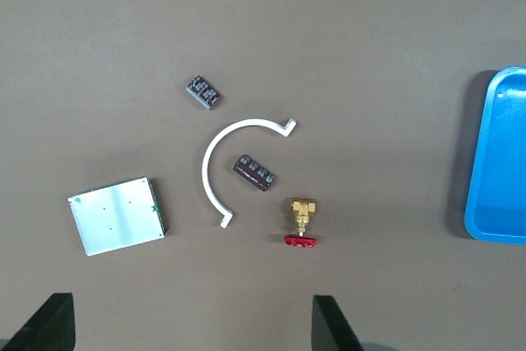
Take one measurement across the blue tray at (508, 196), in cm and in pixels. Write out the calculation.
Actual span: about 25.8 cm
Edges: (506, 69), (506, 242)
Span in pixels = 242 - 69 = 173 px
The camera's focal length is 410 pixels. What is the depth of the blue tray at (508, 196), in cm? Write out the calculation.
Depth = focal length * actual span / span in pixels = 410 * 25.8 / 173 = 61.1 cm
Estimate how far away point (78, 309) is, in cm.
68.5
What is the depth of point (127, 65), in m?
0.627
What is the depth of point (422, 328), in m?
0.668
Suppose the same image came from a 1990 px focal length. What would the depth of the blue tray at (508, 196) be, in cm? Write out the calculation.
Depth = focal length * actual span / span in pixels = 1990 * 25.8 / 173 = 296.8 cm
